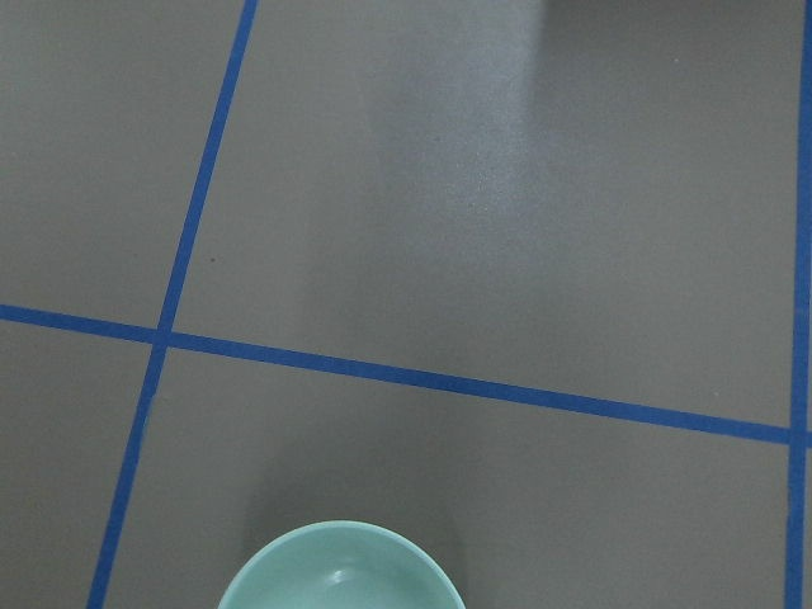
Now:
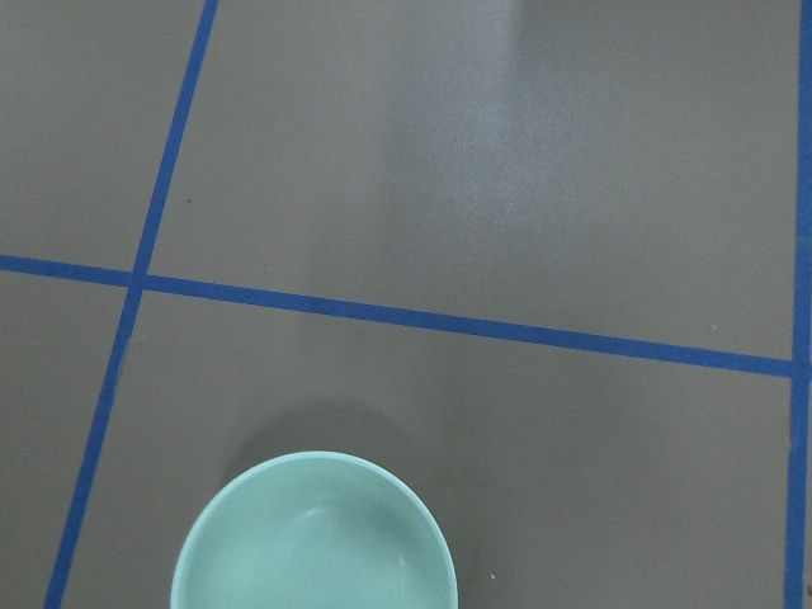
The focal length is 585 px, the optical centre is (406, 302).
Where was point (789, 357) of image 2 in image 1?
[787, 424]
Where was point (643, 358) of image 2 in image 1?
[649, 423]
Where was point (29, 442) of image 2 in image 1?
[55, 495]
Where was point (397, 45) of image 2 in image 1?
[415, 111]
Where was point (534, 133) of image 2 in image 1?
[547, 202]
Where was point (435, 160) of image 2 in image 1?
[451, 226]
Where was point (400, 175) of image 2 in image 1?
[417, 240]
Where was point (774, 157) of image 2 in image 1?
[775, 231]
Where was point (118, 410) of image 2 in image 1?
[142, 466]
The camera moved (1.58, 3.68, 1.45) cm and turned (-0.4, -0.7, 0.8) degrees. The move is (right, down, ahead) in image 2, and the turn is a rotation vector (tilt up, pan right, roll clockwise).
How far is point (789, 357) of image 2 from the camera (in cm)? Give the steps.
Same point in image 1: (787, 424)
Lens distortion: small
Corrected for the turn = (787, 424) rotated by (0.4, 0.7, -0.8) degrees = (798, 415)
Shift in y = 415 − 357 = 58 px
Pixels from centre = 415 − 302 = 113 px
Depth = (focal length × move down − pixels from centre × move ahead) / shift = (585 × 3.68 − 113 × 1.45) / 58 = (2152.8 − 163.85) / 58 = 1988.95 / 58 = 34.3 cm
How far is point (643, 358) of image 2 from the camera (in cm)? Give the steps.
Same point in image 1: (649, 423)
Lens distortion: small
Corrected for the turn = (649, 423) rotated by (0.4, 0.7, -0.8) degrees = (659, 416)
Shift in y = 416 − 358 = 58 px
Pixels from centre = 416 − 302 = 114 px
Depth = (focal length × move down − pixels from centre × move ahead) / shift = (585 × 3.68 − 114 × 1.45) / 58 = (2152.8 − 165.3) / 58 = 1987.5 / 58 = 34.3 cm
